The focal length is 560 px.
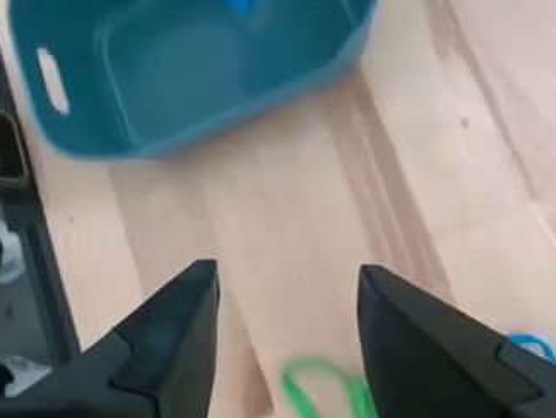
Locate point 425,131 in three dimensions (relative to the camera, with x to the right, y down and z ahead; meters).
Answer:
(0.066, -0.035, 0.253)

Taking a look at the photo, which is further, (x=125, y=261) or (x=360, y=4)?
(x=125, y=261)

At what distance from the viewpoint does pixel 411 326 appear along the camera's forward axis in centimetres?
8.2

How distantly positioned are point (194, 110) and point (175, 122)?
0.038ft

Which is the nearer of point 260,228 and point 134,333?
point 134,333

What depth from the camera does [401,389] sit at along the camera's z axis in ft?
0.284

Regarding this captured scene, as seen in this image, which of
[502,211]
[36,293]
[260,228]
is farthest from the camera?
[36,293]

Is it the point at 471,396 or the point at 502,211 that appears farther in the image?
the point at 502,211

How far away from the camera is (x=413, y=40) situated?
256 mm

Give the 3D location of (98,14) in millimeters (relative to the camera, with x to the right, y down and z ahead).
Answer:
(-94, -102, 279)

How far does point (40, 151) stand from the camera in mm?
299

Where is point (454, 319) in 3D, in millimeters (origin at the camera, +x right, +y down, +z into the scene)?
(25, 16, 83)

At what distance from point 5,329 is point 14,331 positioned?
24mm

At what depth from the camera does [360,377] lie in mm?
253

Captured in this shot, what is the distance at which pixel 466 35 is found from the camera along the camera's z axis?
25.0cm

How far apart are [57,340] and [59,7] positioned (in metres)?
0.172

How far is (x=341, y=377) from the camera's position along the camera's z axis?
0.255 meters

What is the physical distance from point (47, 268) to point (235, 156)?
0.122 m

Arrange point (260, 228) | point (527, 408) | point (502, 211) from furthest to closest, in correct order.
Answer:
point (260, 228) > point (502, 211) > point (527, 408)

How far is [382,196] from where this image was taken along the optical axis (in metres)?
0.256

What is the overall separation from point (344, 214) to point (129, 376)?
0.204 metres

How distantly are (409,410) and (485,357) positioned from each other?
0.018m

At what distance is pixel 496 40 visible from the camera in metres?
0.247
